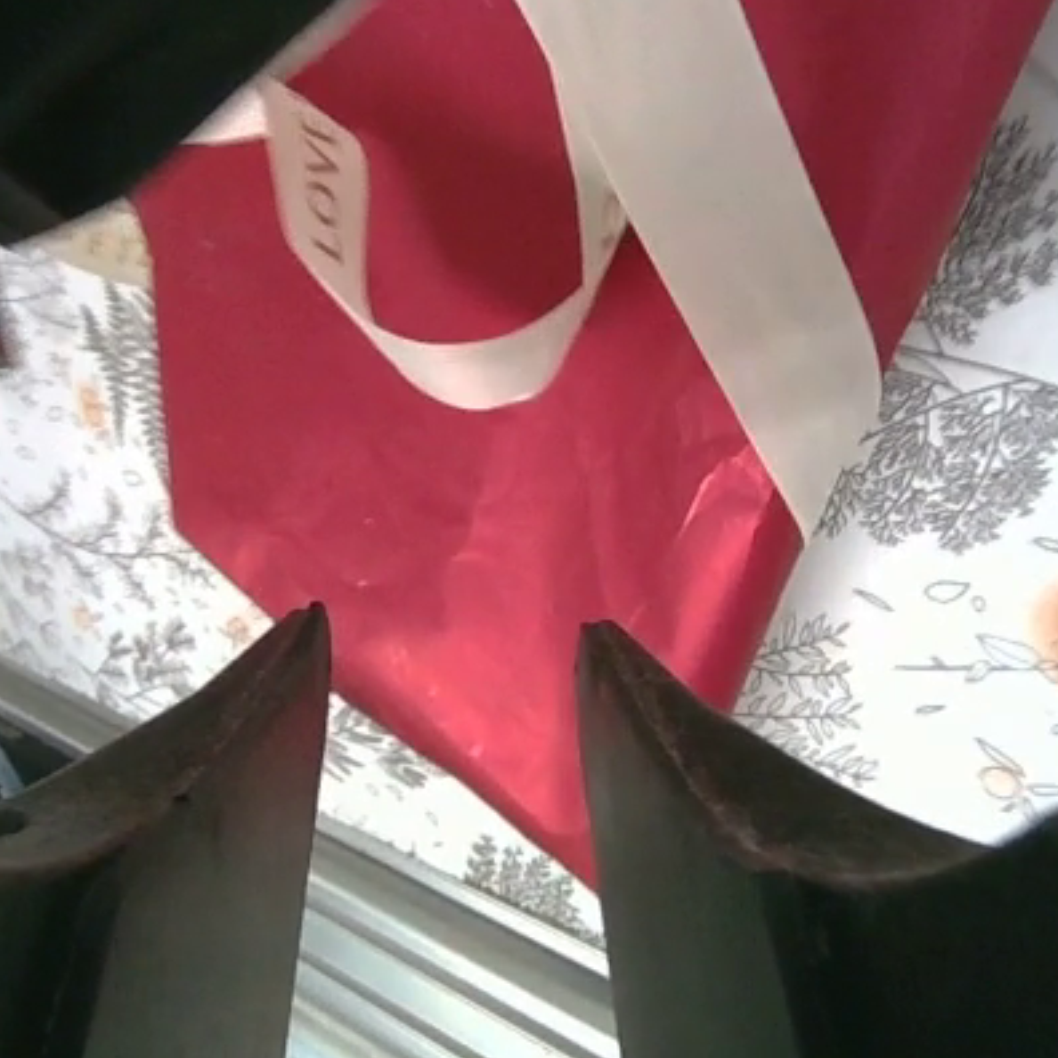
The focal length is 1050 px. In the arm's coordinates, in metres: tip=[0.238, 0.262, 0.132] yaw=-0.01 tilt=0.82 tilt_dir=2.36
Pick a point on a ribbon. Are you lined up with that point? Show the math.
Ribbon: at (725, 217)
Spot straight below the gripper: (682, 510)
Offset right in the image ~ 0.017 m
Offset up in the image ~ 0.057 m
Image right, in the arm's axes = (cos(yaw), sin(yaw)) = (cos(-0.01), sin(-0.01)) = (1.000, -0.010)
Image up, in the arm's axes = (-sin(yaw), cos(yaw)) = (0.010, 1.000)
Move = offset right * image right + offset up * image up = 0.017 * (1.000, -0.010) + 0.057 * (0.010, 1.000) = (0.018, 0.057) m
New position = tip + move = (0.238, 0.262) + (0.018, 0.057) = (0.256, 0.319) m
Distance to move = sqrt(0.018**2 + 0.057**2) = 0.060 m
Lined up (within 0.02 m)? 0.060 >= 0.02, so no
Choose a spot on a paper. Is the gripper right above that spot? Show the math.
Paper: at (511, 484)
Spot straight below the gripper: (682, 510)
Offset right in the image ~ -0.039 m
Offset up in the image ~ -0.002 m
Image right, in the arm's axes = (cos(yaw), sin(yaw)) = (cos(-0.01), sin(-0.01)) = (1.000, -0.010)
Image up, in the arm's axes = (-sin(yaw), cos(yaw)) = (0.010, 1.000)
Move = offset right * image right + offset up * image up = -0.039 * (1.000, -0.010) + (-0.002) * (0.010, 1.000) = (-0.039, -0.002) m
New position = tip + move = (0.238, 0.262) + (-0.039, -0.002) = (0.199, 0.260) m
Distance to move = sqrt((-0.039)**2 + (-0.002)**2) = 0.039 m
Lined up (within 0.02 m)? 0.039 >= 0.02, so no
